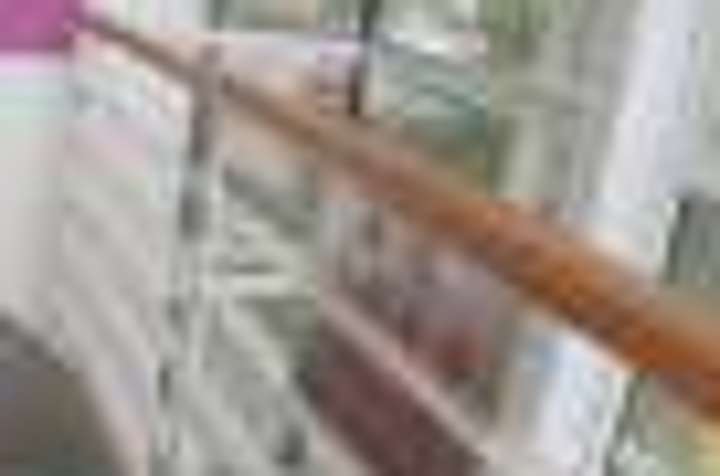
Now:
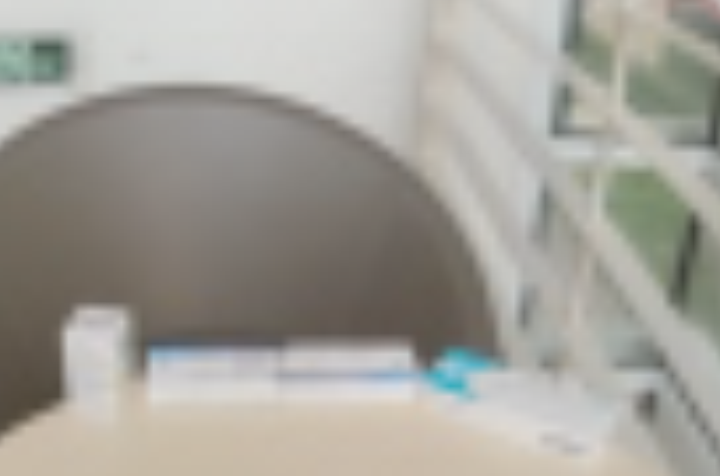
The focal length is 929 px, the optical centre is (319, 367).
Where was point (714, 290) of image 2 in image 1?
hidden
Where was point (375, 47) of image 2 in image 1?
[9, 205]
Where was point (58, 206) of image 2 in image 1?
out of view
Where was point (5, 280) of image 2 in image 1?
out of view
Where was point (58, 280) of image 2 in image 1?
out of view
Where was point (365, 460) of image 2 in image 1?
out of view
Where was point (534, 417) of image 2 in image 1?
out of view
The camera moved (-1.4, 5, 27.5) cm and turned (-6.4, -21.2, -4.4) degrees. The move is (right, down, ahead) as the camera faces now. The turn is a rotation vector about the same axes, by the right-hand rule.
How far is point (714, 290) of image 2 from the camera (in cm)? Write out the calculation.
In image 1: hidden, so can't triangulate
Depth by eye ≈ 288.0 cm
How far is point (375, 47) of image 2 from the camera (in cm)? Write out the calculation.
In image 1: (9, 205)
Lens distortion: too large to triangulate
Depth by eye ≈ 241.8 cm
